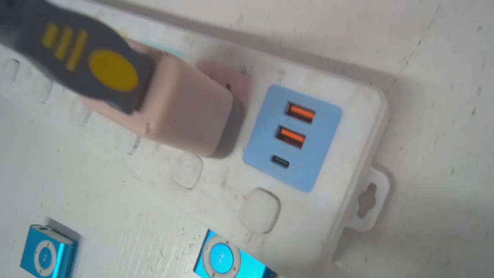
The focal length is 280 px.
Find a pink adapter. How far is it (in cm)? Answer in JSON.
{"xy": [183, 115], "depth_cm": 10.0}
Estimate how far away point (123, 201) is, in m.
0.18
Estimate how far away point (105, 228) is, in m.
0.18
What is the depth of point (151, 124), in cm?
9.2
